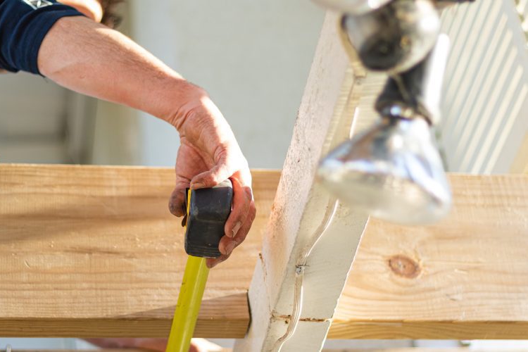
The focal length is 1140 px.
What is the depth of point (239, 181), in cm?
151.3
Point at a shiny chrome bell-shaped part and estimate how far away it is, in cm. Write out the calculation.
Location: (398, 151)
Edge pixels: (375, 216), (443, 34)
Size in the image = sqrt((443 - 375)^2 + (216 - 34)^2) = 194 px
Physical size: about 17.5 cm
Distance = focal length * physical size / size in the image = 1140 * 17.5 / 194 = 102.8 cm
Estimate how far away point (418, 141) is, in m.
1.031
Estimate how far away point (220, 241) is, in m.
1.441
